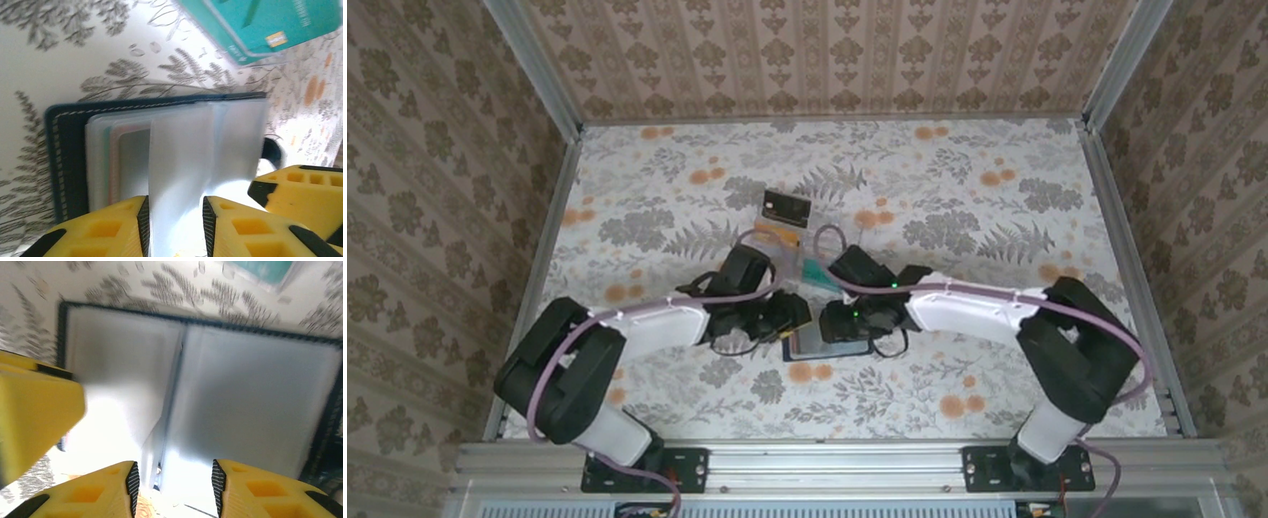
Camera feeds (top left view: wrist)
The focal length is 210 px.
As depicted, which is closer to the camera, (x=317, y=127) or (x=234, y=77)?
(x=234, y=77)

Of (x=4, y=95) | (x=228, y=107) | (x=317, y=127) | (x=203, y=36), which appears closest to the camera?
(x=4, y=95)

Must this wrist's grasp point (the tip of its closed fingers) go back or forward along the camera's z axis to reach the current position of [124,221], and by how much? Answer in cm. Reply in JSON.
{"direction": "back", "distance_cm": 2.6}

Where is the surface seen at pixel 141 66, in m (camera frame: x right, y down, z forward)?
(-0.015, -0.028, 0.096)

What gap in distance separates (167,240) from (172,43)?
0.399 ft

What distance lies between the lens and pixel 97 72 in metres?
0.083

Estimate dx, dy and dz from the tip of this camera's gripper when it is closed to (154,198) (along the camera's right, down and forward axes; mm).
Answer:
(-12, 5, 22)

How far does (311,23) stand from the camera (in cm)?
10.4

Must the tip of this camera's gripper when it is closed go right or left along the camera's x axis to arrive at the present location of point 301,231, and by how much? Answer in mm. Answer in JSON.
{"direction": "right", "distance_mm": 35}

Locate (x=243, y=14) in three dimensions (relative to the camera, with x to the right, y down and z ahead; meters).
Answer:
(0.034, -0.056, 0.101)

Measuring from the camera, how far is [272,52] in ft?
0.414

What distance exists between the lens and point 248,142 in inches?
6.65

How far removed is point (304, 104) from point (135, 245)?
0.894 ft

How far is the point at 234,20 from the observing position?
0.345 ft

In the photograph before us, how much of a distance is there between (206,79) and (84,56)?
2.84 inches

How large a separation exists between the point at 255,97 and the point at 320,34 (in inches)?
2.60

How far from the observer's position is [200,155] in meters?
0.134

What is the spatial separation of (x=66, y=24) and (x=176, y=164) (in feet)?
0.276

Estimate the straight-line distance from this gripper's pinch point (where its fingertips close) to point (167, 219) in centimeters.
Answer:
4.3

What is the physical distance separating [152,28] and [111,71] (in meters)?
0.028

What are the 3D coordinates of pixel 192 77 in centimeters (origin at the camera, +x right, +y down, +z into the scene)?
(1.1, -2.9, 11.9)

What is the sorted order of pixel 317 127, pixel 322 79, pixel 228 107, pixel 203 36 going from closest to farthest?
1. pixel 203 36
2. pixel 228 107
3. pixel 322 79
4. pixel 317 127

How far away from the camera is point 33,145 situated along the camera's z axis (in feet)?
0.246

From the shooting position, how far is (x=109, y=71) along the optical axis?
8.6 centimetres

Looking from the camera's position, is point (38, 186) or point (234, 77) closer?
point (38, 186)

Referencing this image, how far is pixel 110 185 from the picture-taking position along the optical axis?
0.094 metres

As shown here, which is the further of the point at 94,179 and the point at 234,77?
the point at 234,77
